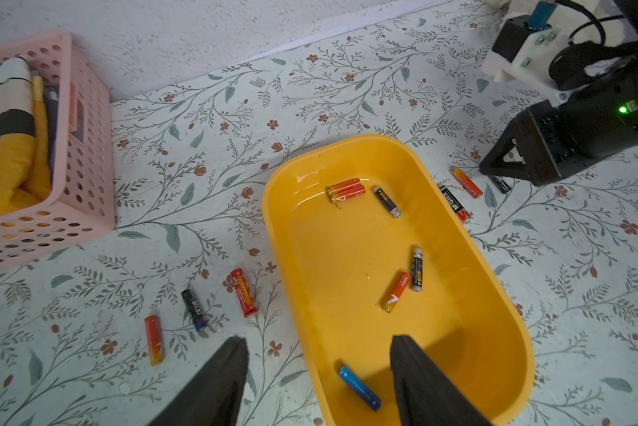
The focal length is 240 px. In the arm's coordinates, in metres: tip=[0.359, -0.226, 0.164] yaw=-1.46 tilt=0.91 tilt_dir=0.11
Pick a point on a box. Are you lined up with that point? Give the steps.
Box: pixel (332, 252)
Where the gripper would land, going straight down: (326, 340)
Offset right in the image ≈ 0.006 m
Offset up in the image ≈ 0.082 m
Image right, in the arm's axes = (cos(yaw), sin(yaw)) = (cos(-1.46), sin(-1.46)) = (0.111, -0.994)
Image up, in the arm's axes = (-sin(yaw), cos(yaw)) = (0.994, 0.111)
Move = offset right * image right + offset up * image up = 0.006 * (0.111, -0.994) + 0.082 * (0.994, 0.111) = (0.082, 0.003) m
Goal = tip + move = (0.359, -0.226) + (0.082, 0.003) = (0.441, -0.223) m
Length of the move = sqrt(0.082^2 + 0.003^2) = 0.082 m
Lined up (within 0.02 m)? 0.082 >= 0.02, so no
